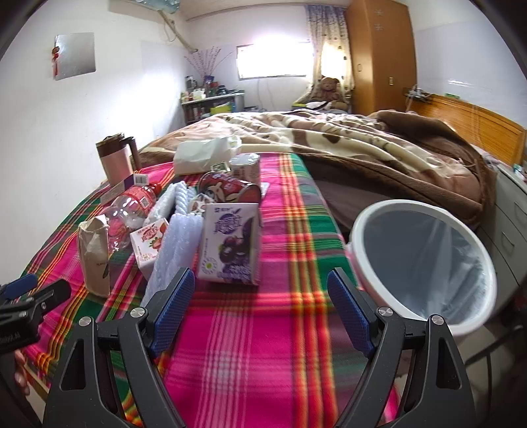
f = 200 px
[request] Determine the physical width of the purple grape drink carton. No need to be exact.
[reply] 5 cm.
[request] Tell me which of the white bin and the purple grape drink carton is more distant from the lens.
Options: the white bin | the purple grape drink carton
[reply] the white bin
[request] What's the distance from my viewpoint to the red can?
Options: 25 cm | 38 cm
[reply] 25 cm
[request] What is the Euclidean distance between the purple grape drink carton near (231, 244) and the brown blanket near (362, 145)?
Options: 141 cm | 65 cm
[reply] 65 cm
